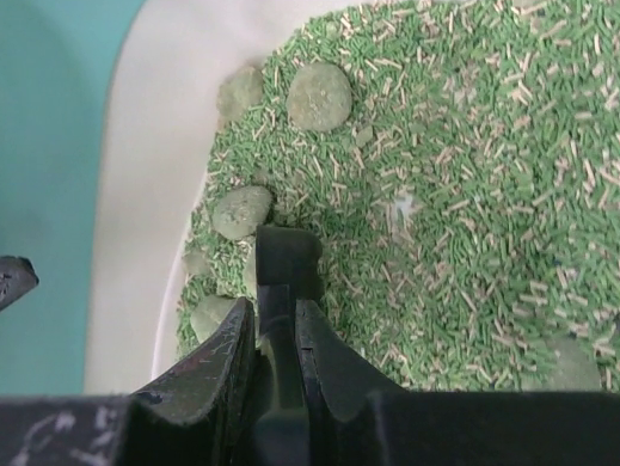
Say the depth of point column 87, row 368. Report lengths in cm. Digits only.
Answer: 23.9
What depth does the camera see point column 596, row 230 at, in cm? Digits only.
Answer: 16.5
Where along the depth axis is point column 453, row 371, counting from the camera, in cm? Digits only.
Answer: 19.3
Point column 478, row 304 and point column 350, row 259: which of them is farther from the lens?
Answer: point column 350, row 259
How far does the camera sit from point column 115, row 350, in cm? Digits only.
Answer: 25.3
Checking: how far is point column 363, row 347 from my camera right now, in cm? Digits only.
Answer: 22.9
